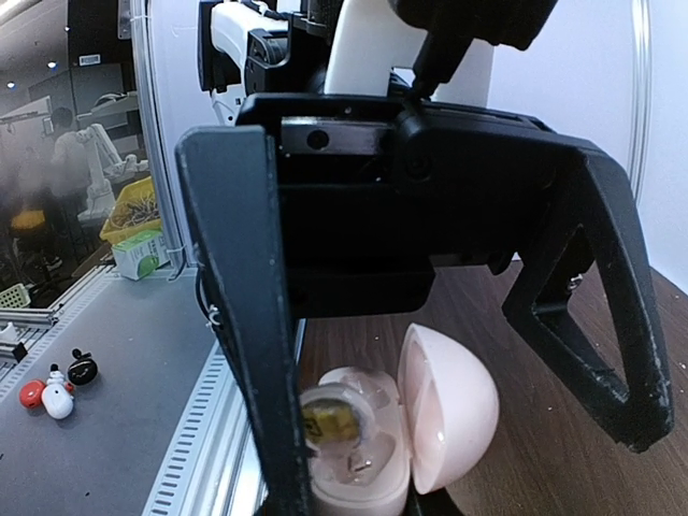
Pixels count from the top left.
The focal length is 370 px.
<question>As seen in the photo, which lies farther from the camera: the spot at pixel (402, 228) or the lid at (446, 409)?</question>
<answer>The spot at pixel (402, 228)</answer>
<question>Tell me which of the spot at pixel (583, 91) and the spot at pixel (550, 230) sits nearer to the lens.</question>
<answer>The spot at pixel (550, 230)</answer>
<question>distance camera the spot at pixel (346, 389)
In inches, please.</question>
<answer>Approximately 3.4 in</answer>
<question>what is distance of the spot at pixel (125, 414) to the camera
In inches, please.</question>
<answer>Approximately 14.2 in</answer>
